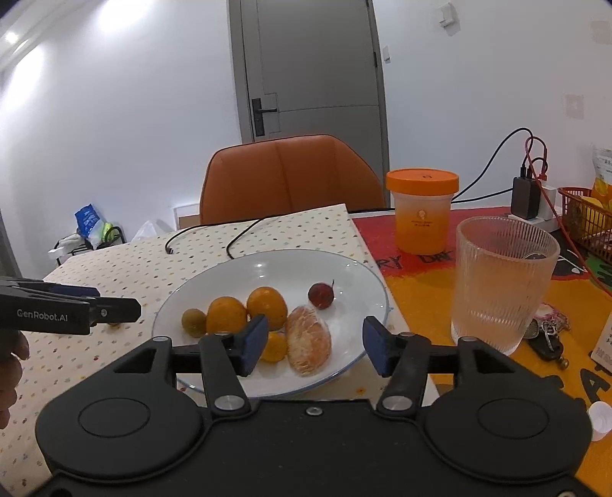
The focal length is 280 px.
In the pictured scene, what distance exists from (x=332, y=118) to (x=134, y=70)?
1.362 metres

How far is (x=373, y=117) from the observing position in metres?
1.601

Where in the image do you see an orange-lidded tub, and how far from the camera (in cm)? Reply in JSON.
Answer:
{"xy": [420, 213], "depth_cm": 35.1}

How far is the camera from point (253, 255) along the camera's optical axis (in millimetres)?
329

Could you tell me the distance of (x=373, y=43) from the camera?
54.91 inches

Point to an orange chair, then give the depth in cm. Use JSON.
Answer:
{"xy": [290, 176], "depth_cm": 73.7}

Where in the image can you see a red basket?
(585, 218)

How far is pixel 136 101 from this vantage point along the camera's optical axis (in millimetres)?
1390

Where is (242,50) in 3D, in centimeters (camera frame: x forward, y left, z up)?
(135.8, 42.7, 120.7)

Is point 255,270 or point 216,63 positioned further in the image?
point 216,63

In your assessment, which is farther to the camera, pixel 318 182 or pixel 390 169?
pixel 390 169

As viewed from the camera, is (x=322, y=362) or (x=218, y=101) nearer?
(x=322, y=362)

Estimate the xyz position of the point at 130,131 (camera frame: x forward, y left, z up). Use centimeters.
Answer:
(146.7, 120.4, 79.5)

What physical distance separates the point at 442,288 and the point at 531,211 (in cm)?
25.3

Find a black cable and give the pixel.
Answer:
(238, 237)

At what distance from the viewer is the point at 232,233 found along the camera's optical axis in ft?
1.693

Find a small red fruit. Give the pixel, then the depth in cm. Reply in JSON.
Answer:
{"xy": [320, 295], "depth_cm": 26.6}

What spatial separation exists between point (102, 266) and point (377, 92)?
1691 millimetres

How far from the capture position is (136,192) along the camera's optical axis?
1640mm

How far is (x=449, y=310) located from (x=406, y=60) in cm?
136.4

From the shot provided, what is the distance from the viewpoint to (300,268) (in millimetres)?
317

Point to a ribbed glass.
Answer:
(501, 290)

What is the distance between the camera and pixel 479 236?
0.215 meters
